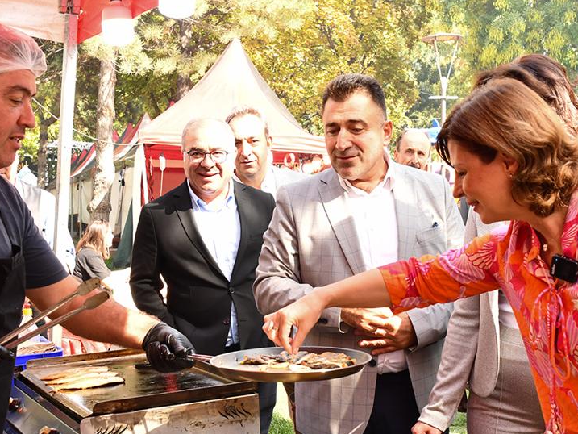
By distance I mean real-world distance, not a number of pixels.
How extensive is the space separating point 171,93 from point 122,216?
5.93 metres

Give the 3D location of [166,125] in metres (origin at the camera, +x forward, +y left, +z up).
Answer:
(12.78, 1.79, 1.33)

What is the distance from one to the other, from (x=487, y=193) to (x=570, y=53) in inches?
955

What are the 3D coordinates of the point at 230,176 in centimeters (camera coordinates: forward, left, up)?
(457, 31, 21)

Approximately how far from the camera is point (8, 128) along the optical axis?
2.52 metres

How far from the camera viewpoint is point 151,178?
1456cm

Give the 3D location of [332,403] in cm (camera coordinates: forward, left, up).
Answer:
(319, -16, -69)

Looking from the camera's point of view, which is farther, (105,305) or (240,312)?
(240,312)

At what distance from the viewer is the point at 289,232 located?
344 centimetres

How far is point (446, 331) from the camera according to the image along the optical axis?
3.22 meters

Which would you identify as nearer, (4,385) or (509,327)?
(4,385)

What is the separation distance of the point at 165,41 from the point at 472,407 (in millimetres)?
16057

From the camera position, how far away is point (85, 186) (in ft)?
73.2

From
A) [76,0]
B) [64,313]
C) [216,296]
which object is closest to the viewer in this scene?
[64,313]

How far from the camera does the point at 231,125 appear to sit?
569cm

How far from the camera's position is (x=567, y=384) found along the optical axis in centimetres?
200

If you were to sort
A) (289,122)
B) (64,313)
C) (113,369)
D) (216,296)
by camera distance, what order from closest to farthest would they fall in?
1. (64,313)
2. (113,369)
3. (216,296)
4. (289,122)

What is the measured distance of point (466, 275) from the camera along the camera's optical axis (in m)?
2.39

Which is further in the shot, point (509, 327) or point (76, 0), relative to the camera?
point (76, 0)

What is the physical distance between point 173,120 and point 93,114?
13097 mm

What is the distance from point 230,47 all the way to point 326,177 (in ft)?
32.6

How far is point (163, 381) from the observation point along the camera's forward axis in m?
2.62

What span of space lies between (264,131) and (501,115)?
3.90 meters
